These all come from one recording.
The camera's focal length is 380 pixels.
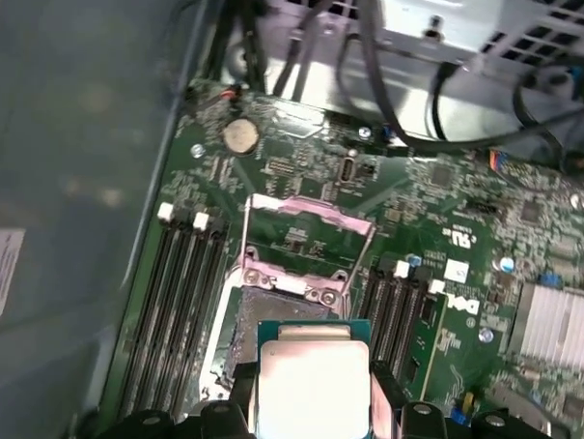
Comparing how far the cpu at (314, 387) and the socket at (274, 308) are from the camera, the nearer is the cpu.
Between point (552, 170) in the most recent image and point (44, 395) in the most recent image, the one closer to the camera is point (44, 395) in the most recent image.
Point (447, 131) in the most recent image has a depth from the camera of 10 inches.
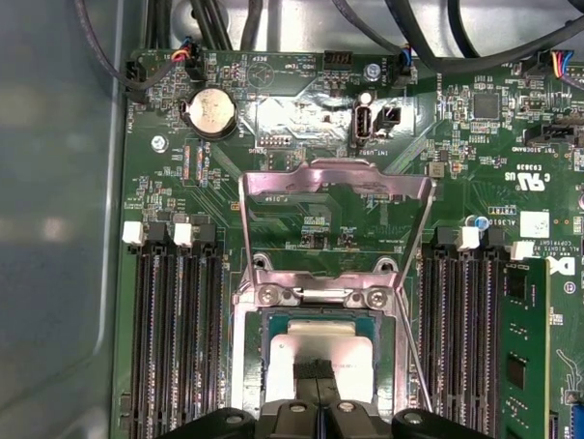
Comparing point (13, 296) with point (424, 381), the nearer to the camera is point (13, 296).
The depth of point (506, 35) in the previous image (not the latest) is 9 inches.
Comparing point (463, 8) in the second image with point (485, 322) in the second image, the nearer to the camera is point (485, 322) in the second image.
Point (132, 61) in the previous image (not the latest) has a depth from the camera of 7 inches.
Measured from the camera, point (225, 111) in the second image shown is 7 inches away.
